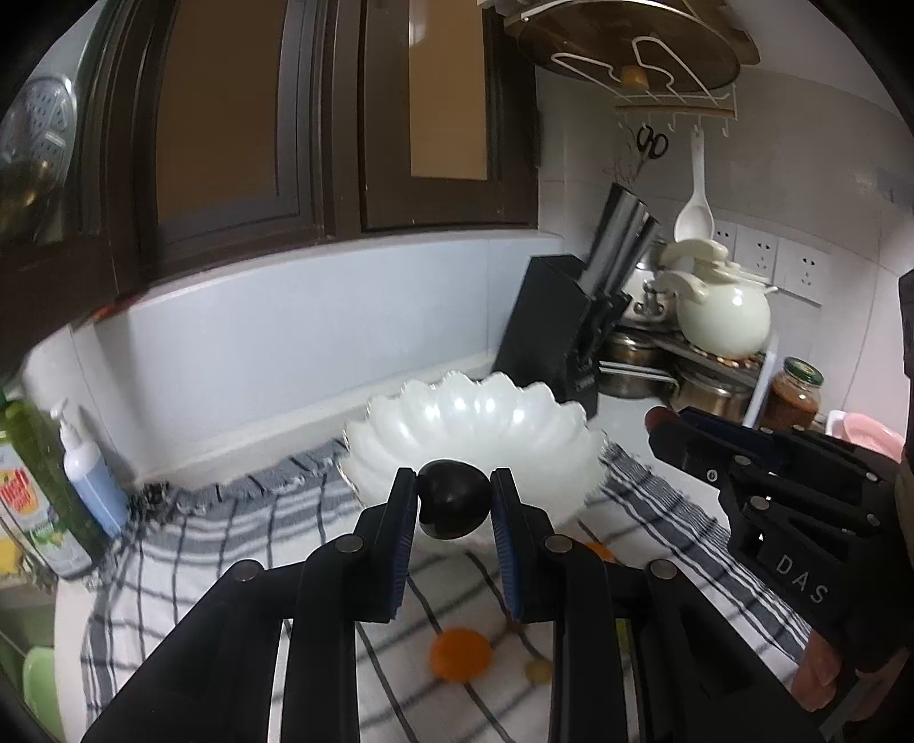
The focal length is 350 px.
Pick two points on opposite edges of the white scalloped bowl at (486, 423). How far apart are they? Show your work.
True span ≈ 27.9 cm
Opposite edges: (344, 430), (600, 457)
Span in pixels = √((600 − 344)² + (457 − 430)²) = 257 px
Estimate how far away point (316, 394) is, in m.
0.443
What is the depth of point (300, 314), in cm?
38.8
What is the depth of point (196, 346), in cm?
32.2
